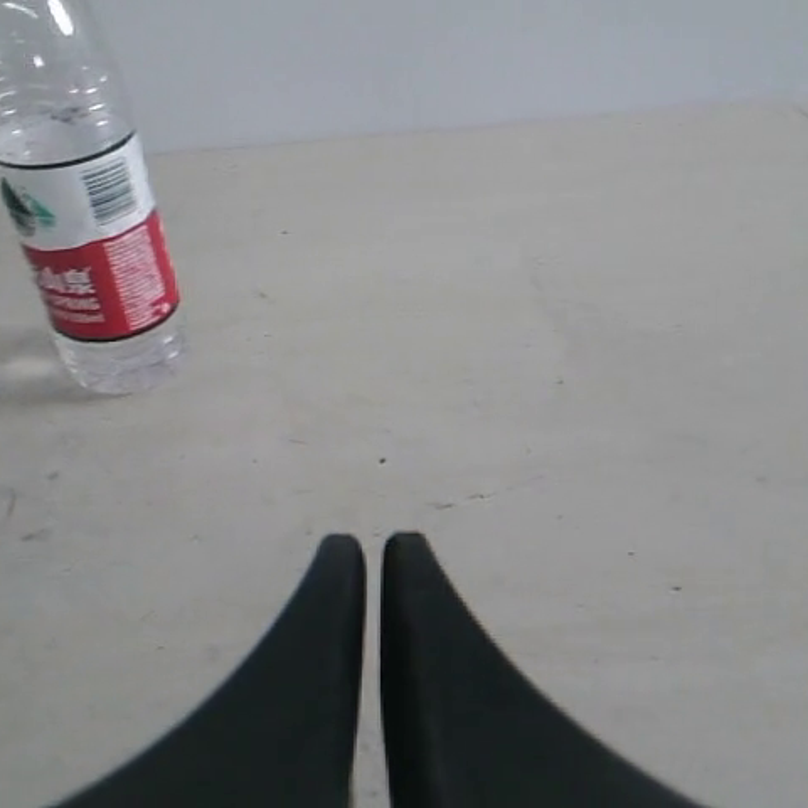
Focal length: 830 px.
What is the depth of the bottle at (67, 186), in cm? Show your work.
Real size ≈ 6.3 cm
Opposite edges: (6, 208), (144, 159)
Size in the image = sqrt((144 - 6)^2 + (208 - 159)^2) = 146 px
Depth = focal length * real size / size in the image = 830 * 6.3 / 146 = 35.8 cm
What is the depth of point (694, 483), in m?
0.346
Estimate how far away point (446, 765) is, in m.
0.064
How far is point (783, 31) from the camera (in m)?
0.622
